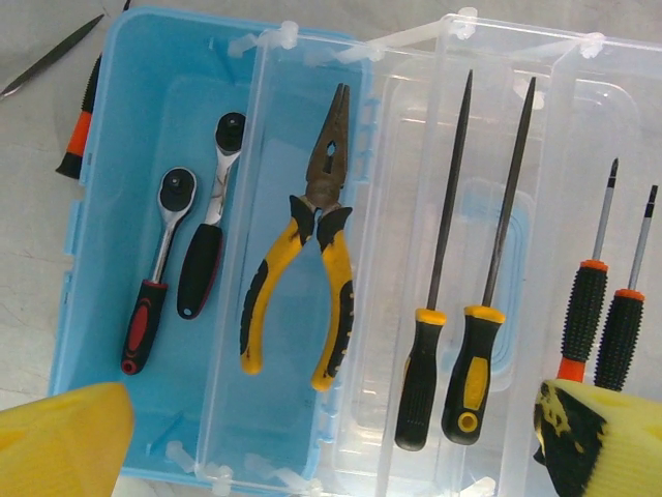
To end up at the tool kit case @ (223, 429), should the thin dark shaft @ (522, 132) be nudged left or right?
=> left
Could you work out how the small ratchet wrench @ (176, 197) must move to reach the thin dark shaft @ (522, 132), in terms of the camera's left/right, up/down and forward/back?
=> right: 19.8cm; up: 1.9cm; back: 9.2cm
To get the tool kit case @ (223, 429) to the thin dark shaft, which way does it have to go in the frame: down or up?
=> up
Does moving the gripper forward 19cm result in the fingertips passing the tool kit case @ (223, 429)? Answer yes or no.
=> yes
